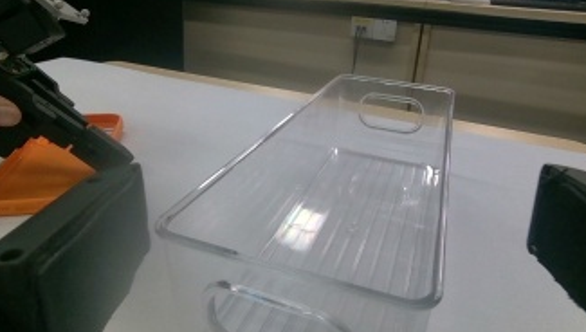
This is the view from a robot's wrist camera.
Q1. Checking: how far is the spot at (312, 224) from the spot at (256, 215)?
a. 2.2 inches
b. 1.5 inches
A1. a

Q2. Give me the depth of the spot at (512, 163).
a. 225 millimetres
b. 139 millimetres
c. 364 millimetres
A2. c

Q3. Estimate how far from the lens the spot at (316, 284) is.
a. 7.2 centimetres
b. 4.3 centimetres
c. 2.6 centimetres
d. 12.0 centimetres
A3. d

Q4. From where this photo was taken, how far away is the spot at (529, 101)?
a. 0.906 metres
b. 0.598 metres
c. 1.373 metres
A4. c

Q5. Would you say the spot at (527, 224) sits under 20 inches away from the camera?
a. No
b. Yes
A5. b

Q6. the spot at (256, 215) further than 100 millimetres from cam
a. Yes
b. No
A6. a

